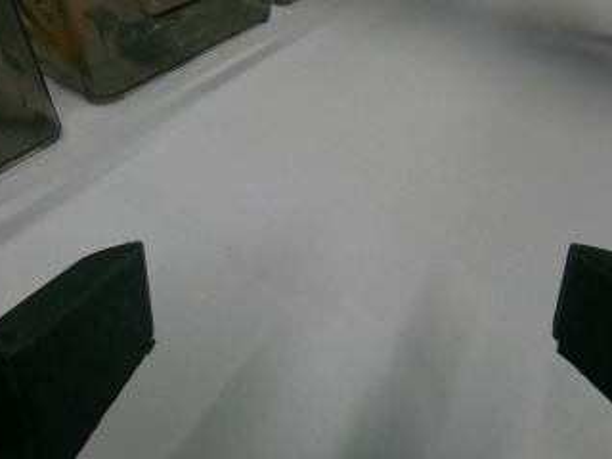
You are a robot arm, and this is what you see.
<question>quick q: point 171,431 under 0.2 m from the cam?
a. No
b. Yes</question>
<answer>b</answer>
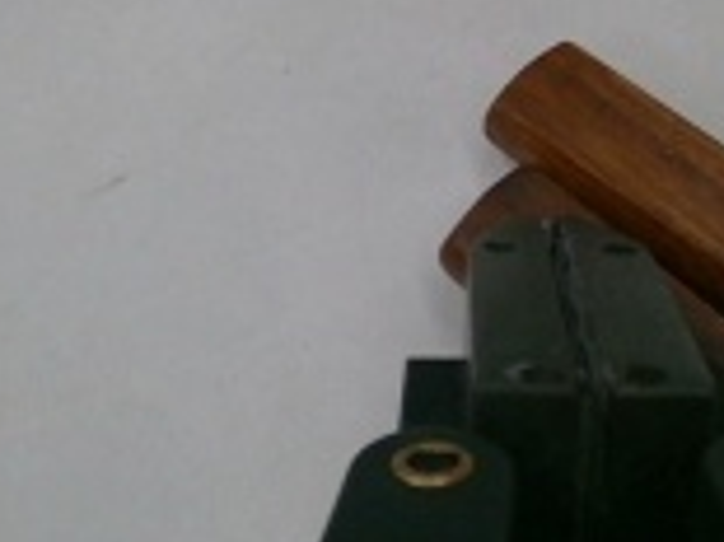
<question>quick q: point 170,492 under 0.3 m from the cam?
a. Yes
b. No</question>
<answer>a</answer>
